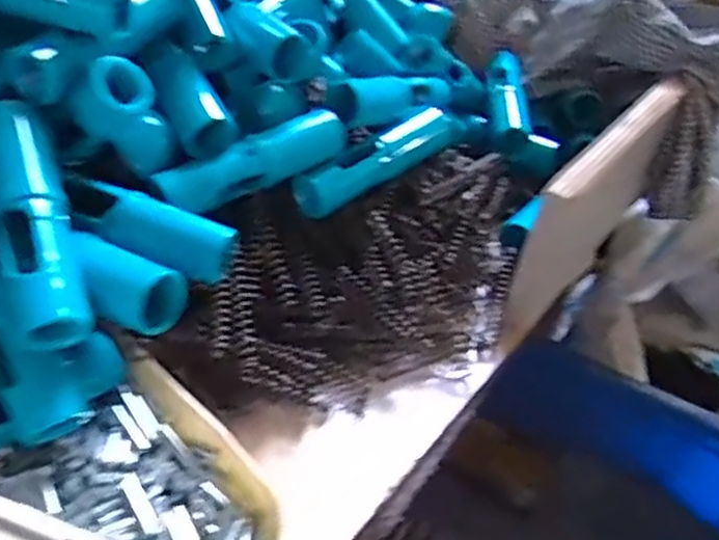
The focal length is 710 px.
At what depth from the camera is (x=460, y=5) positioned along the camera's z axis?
0.608 m

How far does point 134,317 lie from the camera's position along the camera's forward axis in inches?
12.17

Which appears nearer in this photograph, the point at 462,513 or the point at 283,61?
the point at 283,61

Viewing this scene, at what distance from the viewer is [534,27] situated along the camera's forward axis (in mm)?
638

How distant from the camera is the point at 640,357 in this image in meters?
0.694

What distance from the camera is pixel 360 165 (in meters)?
0.448

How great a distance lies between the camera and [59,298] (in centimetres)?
29.4

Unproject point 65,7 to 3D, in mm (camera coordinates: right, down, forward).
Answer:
(-142, -126, 340)

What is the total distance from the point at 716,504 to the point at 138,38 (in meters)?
0.624

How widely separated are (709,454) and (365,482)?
0.382 m

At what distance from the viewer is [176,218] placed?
0.357 metres

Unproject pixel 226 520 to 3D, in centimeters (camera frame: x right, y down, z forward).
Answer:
(-5.9, 11.1, 31.5)

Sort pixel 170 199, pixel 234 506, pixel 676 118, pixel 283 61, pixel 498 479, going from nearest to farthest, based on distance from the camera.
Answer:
pixel 234 506 → pixel 170 199 → pixel 283 61 → pixel 676 118 → pixel 498 479

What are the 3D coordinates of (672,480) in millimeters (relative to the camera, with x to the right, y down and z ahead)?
(290, 195, 668)

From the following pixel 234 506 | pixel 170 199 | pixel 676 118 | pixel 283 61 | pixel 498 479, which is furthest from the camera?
pixel 498 479

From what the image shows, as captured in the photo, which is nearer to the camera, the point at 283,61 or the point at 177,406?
the point at 177,406

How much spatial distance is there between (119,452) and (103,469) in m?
0.012

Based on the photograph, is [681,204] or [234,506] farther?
[681,204]

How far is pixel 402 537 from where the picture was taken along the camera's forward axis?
25.94 inches

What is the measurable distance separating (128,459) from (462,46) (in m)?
0.451

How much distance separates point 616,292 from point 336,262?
364mm

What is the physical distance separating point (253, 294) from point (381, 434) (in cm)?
10.8

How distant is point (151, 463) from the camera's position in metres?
0.333
